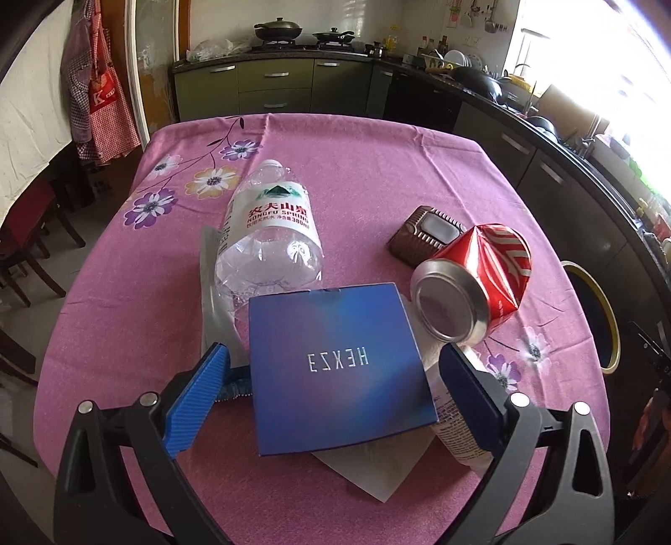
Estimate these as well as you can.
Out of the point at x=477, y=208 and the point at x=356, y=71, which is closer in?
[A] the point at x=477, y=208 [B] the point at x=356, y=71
A

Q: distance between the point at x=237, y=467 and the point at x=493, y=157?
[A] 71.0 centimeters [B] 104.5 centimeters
B

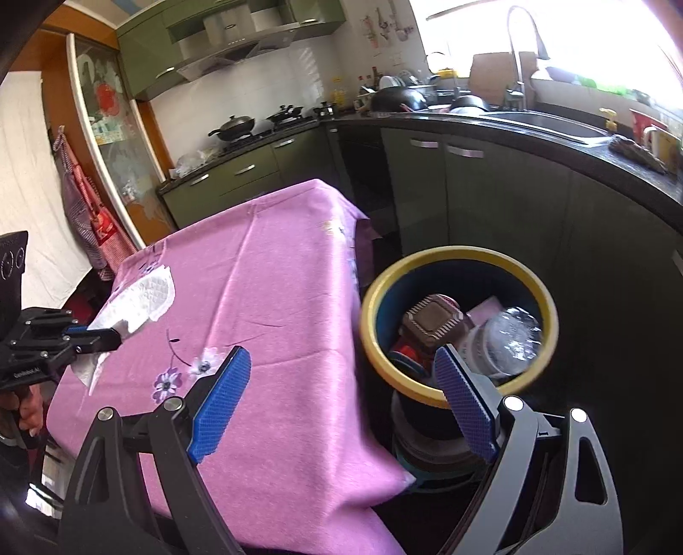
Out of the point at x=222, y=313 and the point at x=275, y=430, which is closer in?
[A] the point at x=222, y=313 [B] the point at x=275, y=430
B

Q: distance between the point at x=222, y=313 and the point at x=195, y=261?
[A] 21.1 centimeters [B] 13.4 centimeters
A

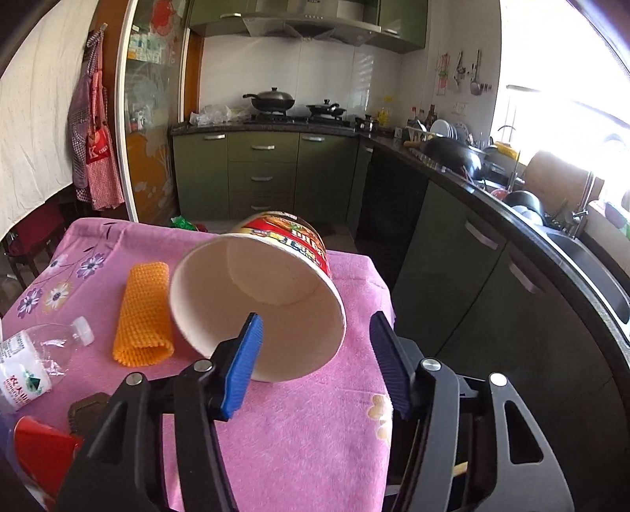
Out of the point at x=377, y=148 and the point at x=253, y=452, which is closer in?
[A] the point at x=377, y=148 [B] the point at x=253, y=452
B

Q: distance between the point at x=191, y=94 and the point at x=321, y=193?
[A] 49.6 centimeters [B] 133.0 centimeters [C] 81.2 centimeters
B

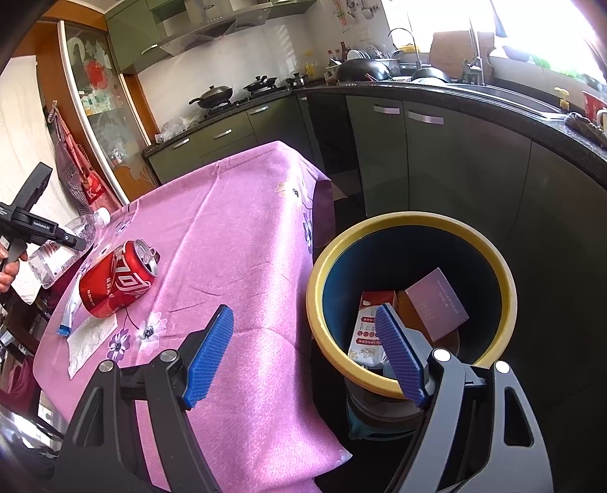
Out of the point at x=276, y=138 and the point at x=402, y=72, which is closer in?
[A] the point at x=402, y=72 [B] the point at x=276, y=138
A

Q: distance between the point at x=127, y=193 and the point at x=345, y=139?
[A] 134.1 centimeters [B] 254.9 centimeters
A

